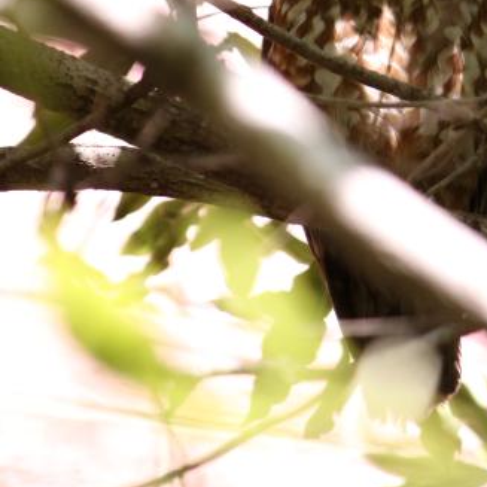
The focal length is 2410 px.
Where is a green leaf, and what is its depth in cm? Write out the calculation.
Position in the image: (109, 319)
Endpoints: (51, 250), (166, 386)
Span in pixels = √((166 - 51)² + (386 - 250)²) = 178 px
Physical span ≈ 6.6 cm
Depth = focal length × physical span / span in pixels = 2410 × 6.6 / 178 = 89.4 cm
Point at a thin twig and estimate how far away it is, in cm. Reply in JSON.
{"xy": [186, 466], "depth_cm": 106.6}
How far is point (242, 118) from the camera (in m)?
0.969
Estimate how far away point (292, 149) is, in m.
0.974
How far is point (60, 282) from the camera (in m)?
0.900
